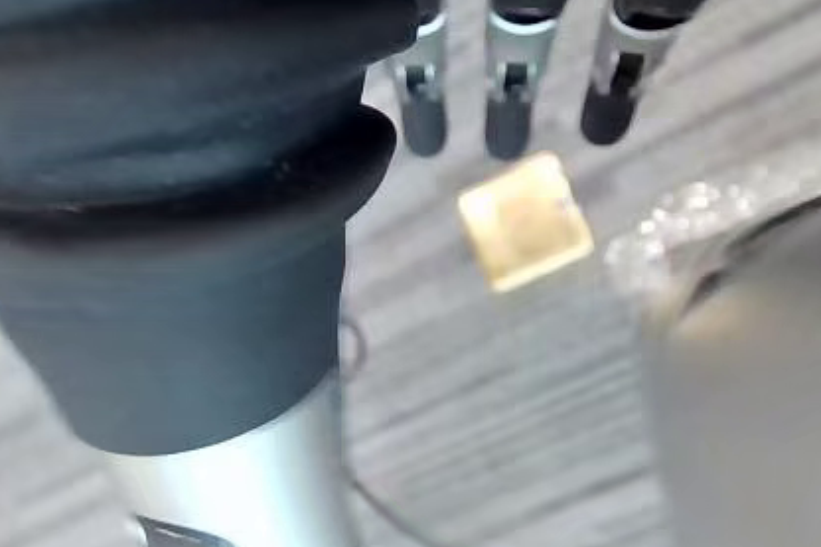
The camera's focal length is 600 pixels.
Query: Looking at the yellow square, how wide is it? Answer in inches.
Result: 4.5 in.
